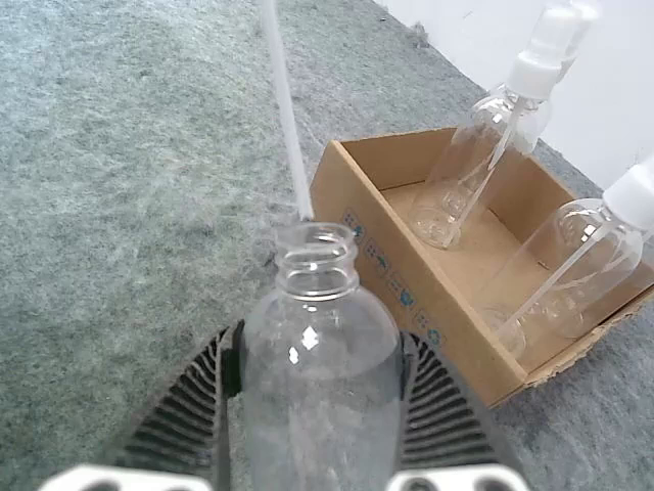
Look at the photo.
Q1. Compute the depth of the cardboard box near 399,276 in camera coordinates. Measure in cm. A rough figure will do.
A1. approximately 23 cm

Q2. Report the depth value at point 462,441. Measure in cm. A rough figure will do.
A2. approximately 9 cm

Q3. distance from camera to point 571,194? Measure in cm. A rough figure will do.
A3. approximately 32 cm

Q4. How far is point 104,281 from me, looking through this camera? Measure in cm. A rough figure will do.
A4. approximately 20 cm

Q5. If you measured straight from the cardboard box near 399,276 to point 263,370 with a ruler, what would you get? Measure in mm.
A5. approximately 131 mm

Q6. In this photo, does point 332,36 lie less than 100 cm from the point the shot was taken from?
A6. yes

